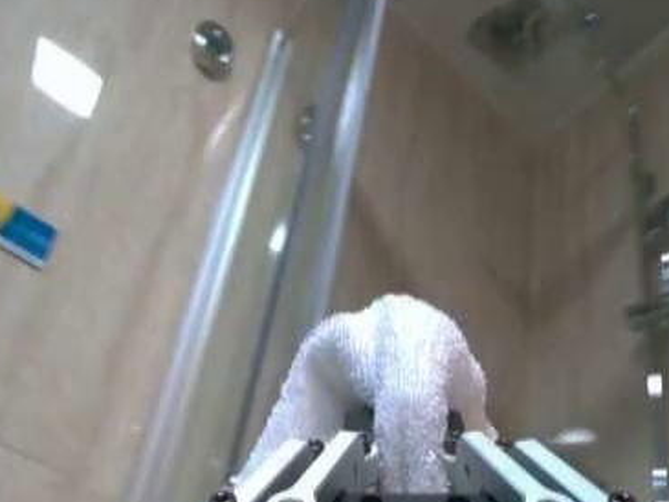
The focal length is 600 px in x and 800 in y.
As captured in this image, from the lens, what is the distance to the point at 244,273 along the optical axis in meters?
1.091

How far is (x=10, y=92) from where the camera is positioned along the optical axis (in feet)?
3.471

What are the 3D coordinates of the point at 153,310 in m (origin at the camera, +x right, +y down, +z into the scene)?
(-0.313, 0.077, 1.056)

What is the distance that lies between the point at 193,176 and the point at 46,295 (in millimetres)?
316

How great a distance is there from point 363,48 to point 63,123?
0.570 meters

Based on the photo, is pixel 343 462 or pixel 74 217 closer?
pixel 343 462

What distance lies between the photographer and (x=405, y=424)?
18.9 cm

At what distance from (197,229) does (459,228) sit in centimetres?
65.6

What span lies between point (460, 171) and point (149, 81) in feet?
2.569

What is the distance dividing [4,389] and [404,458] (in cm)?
89.6

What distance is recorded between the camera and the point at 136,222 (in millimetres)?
1095

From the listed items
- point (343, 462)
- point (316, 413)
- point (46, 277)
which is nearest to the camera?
point (343, 462)

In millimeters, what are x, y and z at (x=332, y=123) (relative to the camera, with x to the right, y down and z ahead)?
(-1, -137, 850)

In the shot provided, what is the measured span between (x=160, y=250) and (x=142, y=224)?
1.89 inches

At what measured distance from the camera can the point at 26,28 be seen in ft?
3.640

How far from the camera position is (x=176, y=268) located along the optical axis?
1.103 metres

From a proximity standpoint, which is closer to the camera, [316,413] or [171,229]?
[316,413]

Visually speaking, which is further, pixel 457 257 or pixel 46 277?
pixel 457 257

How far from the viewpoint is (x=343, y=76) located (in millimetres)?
885

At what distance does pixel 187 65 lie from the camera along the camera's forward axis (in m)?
1.255

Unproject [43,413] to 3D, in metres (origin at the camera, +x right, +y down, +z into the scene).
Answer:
(-0.437, 0.183, 0.926)

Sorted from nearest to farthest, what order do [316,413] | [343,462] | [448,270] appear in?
1. [343,462]
2. [316,413]
3. [448,270]

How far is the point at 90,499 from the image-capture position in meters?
0.920
